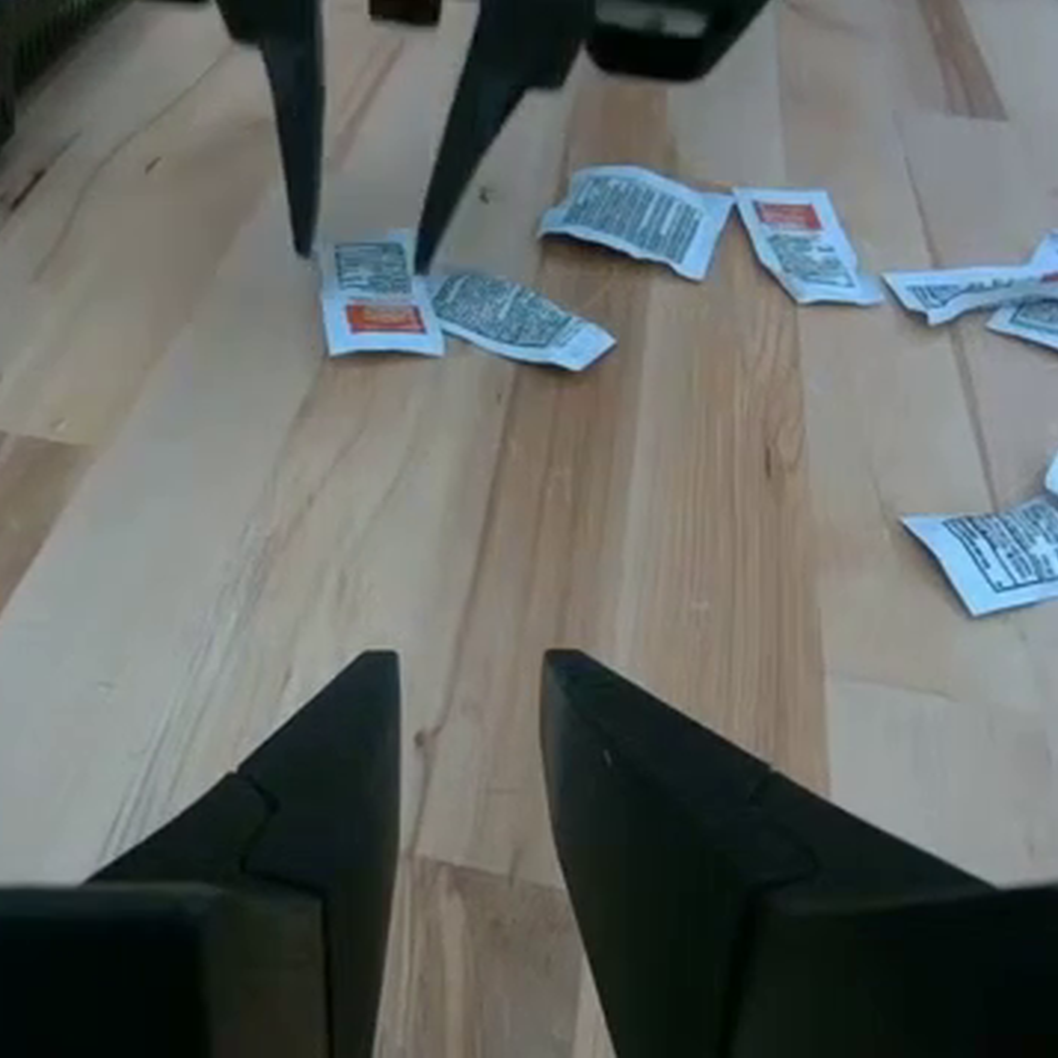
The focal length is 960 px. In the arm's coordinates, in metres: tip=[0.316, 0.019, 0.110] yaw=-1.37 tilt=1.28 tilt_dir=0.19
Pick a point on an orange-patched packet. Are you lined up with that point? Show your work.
Orange-patched packet: at (380, 294)
Where the gripper would land if it went straight down: (444, 1035)
Error right in the picture ~ -0.011 m
Error up in the picture ~ 0.199 m
Picture right, in the arm's axes = (cos(yaw), sin(yaw)) = (cos(-1.37), sin(-1.37)) = (0.199, -0.980)
Picture up, in the arm's axes = (-sin(yaw), cos(yaw)) = (0.980, 0.199)
Move = error right * picture right + error up * picture up = -0.011 * (0.199, -0.980) + 0.199 * (0.980, 0.199) = (0.193, 0.050) m
New position = tip + move = (0.316, 0.019) + (0.193, 0.050) = (0.509, 0.069) m
Length of the move = sqrt(0.193**2 + 0.050**2) = 0.199 m
Lined up (within 0.02 m)? 0.199 >= 0.02, so no
